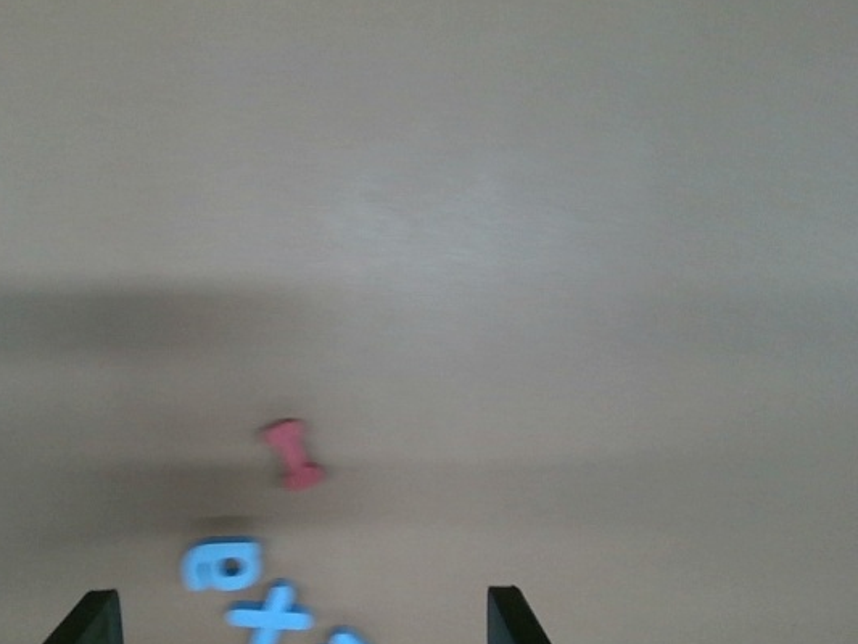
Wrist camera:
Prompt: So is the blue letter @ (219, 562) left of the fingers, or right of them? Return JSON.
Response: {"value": "left"}

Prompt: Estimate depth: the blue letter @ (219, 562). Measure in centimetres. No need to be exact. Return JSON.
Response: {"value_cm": 29}

